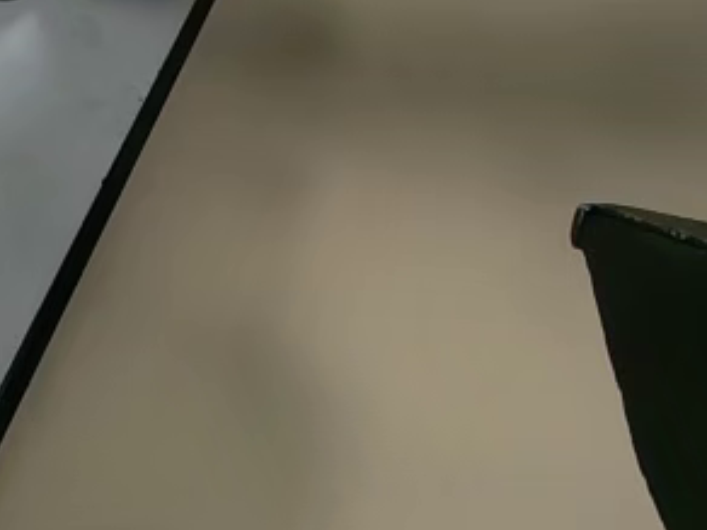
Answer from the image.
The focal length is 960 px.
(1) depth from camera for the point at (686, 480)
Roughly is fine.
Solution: Along the camera's viewing axis, the point at (686, 480) is 9 centimeters out.
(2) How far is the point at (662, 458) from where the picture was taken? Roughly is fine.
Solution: The depth at the point at (662, 458) is 10 centimeters.
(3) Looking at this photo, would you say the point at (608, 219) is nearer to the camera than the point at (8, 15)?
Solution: yes
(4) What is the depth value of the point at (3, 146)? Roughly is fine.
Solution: In this image, the depth of the point at (3, 146) is roughly 18 centimeters.
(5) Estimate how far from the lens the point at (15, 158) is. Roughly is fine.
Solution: The point at (15, 158) is at a depth of 18 centimeters.
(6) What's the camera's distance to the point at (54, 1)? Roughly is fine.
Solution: The distance from the camera to the point at (54, 1) comes out to 20 centimeters.
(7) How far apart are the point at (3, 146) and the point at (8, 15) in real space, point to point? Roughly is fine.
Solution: The distance separating the point at (3, 146) and the point at (8, 15) is roughly 3 centimeters.
